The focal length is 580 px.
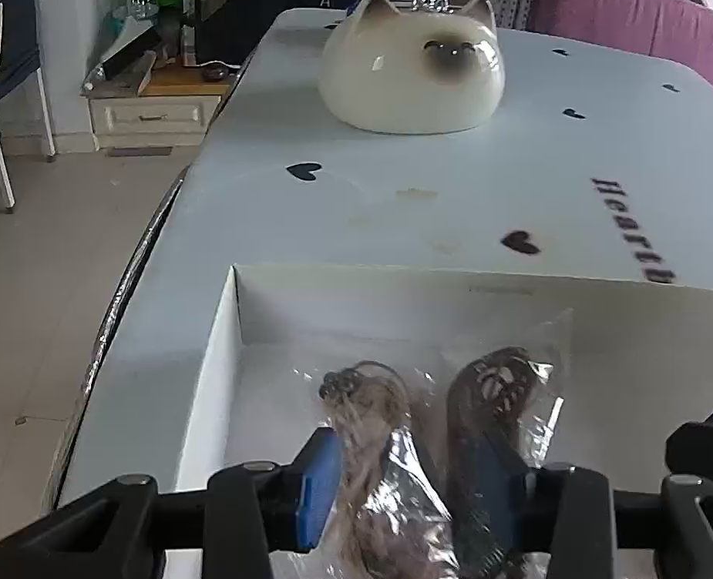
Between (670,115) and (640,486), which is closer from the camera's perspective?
(640,486)

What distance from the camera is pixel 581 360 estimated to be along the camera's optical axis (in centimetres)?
29.6

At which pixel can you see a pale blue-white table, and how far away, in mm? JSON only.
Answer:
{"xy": [602, 146], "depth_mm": 524}

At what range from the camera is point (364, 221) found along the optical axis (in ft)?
1.279

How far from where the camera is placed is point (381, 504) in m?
0.204

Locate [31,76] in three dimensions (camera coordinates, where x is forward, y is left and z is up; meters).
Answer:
(1.661, 1.131, 0.734)

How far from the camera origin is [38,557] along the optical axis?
0.063 meters

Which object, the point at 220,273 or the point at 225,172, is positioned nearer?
the point at 220,273

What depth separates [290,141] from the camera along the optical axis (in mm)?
471

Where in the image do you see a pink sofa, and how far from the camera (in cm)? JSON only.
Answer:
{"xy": [635, 31], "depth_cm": 144.9}

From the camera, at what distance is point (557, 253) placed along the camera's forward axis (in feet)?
1.241

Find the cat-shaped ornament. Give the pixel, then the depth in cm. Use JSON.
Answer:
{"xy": [412, 77], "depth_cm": 46.1}

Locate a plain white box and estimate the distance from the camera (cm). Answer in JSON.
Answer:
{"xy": [642, 316], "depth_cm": 28.5}

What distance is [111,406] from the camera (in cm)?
25.8

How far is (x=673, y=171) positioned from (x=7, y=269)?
160.8cm

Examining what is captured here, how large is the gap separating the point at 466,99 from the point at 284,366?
0.318 meters

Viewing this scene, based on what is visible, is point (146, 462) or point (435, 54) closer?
point (146, 462)

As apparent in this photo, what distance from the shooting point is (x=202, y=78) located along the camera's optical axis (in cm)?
184.3

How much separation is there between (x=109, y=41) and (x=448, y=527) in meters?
2.092

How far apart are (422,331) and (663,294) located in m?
0.132

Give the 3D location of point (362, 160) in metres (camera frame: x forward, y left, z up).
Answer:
(0.455, -0.004, 0.103)
